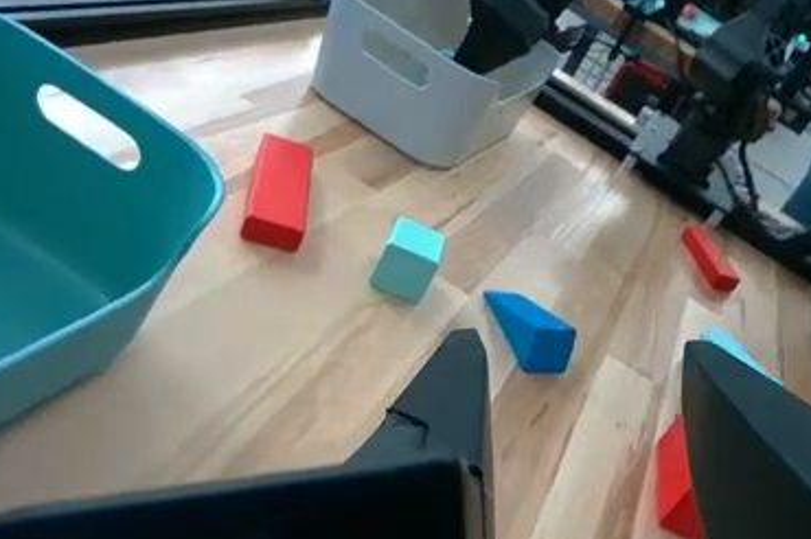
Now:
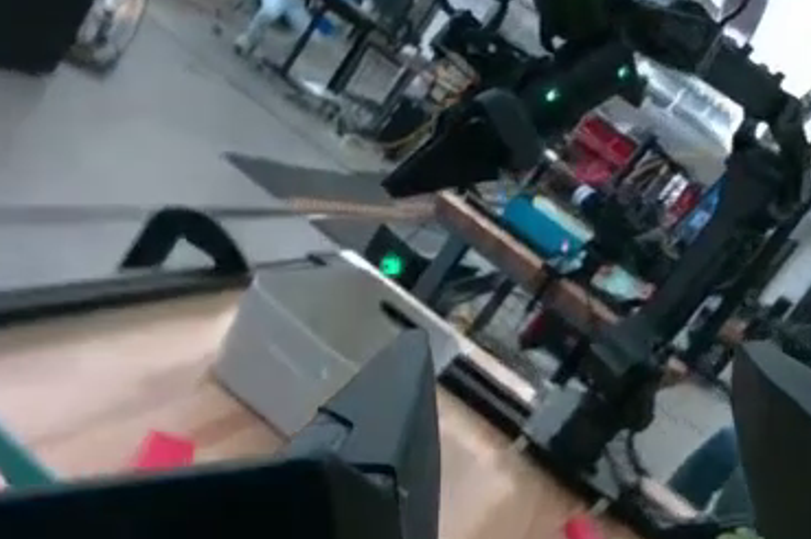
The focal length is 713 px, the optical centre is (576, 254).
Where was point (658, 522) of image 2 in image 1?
[774, 233]
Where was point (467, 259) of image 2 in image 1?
hidden
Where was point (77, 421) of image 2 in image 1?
[195, 126]
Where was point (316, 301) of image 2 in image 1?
[405, 18]
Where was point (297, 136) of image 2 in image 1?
out of view
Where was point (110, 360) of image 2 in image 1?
[212, 74]
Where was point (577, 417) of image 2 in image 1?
[685, 133]
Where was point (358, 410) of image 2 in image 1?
on the gripper
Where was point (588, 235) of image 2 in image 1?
out of view
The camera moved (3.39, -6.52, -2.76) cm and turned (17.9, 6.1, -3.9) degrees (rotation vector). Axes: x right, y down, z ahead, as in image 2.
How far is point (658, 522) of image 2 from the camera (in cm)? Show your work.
Match in image 1: (774, 233)
Lens distortion: small
Without the rotation = (774, 233) rotated by (-17.9, -6.1, 3.9) degrees = (694, 471)
Disparity in y = 471 - 522 = -51 px
Pixels from centre = 471 - 254 = 217 px
Depth = (focal length * move down - pixels from centre * move ahead) / disparity = (713 * (-6.52) - 217 * (-2.76)) / (-51) = (-4648.76 - (-598.92)) / (-51) = -4049.84 / (-51) = 79.4 cm
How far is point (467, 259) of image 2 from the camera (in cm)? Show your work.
Match in image 1: hidden, so can't triangulate
Estimated depth ~ 255.4 cm
